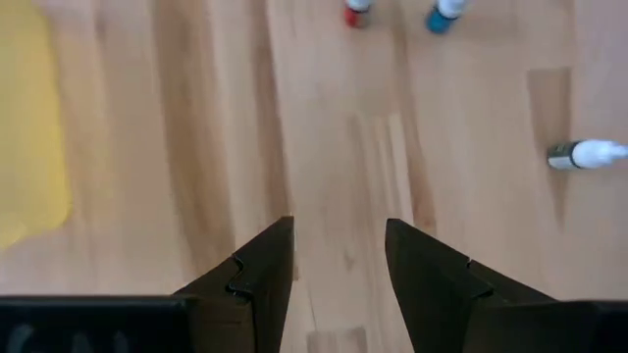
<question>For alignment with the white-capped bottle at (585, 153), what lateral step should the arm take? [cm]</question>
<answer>right: 15.4 centimeters</answer>
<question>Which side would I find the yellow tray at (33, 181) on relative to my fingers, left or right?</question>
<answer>left</answer>
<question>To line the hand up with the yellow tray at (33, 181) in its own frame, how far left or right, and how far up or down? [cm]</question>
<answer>left: 20.7 centimeters, down: 2.1 centimeters</answer>
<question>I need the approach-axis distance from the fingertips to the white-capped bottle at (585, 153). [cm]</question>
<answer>9.0 centimeters</answer>
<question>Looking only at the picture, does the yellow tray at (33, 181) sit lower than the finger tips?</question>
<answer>no</answer>
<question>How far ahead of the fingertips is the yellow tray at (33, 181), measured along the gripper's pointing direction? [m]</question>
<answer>0.107 meters</answer>
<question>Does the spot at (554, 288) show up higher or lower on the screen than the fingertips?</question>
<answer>lower</answer>
